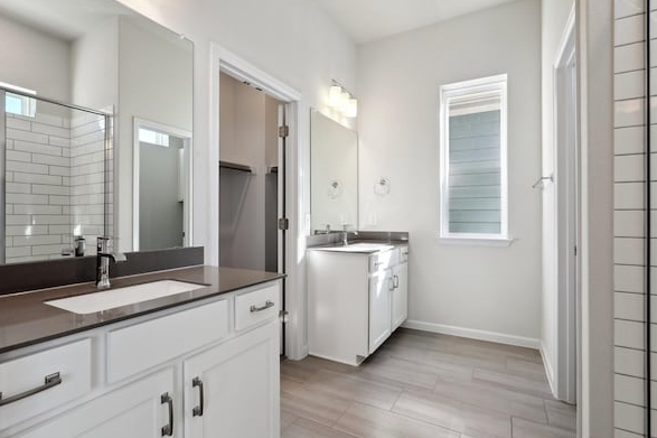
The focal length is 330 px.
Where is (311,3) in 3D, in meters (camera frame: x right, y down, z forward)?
(-0.15, -1.85, 2.80)

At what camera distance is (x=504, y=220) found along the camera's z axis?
9.90 ft

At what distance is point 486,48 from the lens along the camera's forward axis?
3.06m

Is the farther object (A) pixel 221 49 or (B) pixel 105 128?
(A) pixel 221 49

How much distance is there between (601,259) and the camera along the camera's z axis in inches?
46.3

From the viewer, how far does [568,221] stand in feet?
6.62

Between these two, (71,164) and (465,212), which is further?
(465,212)

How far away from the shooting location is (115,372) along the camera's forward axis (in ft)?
2.83

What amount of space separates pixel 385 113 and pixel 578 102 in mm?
2282

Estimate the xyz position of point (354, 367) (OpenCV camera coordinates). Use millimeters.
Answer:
(193, 1128, 2486)

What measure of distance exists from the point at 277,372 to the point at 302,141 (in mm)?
1771

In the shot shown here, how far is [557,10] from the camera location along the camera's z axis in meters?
1.95

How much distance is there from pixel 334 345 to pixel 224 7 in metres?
2.45

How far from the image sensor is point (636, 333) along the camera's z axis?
1108mm

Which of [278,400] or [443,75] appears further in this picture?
[443,75]

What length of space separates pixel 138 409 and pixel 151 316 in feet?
0.85

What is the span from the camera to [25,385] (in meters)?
0.69

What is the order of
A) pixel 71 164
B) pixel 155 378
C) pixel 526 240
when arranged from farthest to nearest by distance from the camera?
pixel 526 240
pixel 71 164
pixel 155 378

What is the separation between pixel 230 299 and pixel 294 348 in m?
1.54

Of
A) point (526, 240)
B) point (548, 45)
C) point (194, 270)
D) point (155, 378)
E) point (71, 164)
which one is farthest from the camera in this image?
point (526, 240)

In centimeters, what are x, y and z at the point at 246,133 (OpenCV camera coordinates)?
(-88, -92, 349)

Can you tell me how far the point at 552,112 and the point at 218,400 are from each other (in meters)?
2.59

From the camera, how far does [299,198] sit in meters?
2.61
